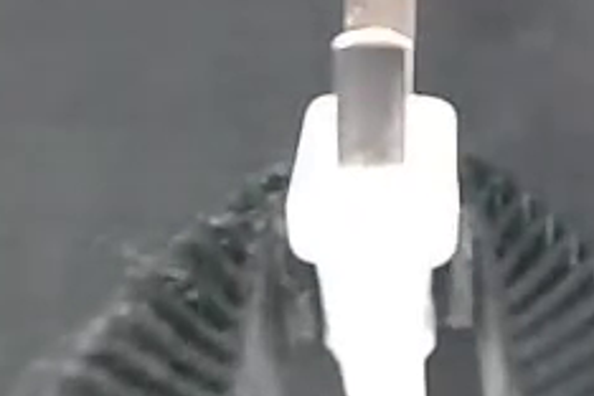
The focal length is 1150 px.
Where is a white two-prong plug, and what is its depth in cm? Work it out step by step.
Location: (374, 204)
Edge pixels: (288, 232), (458, 232)
Apparent span = 458 - 288 = 170 px
True span: about 1.7 cm
Depth = focal length * true span / apparent span = 1150 * 1.7 / 170 = 11.5 cm
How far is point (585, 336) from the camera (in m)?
0.10
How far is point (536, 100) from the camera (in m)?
0.14
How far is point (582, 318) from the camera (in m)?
0.10
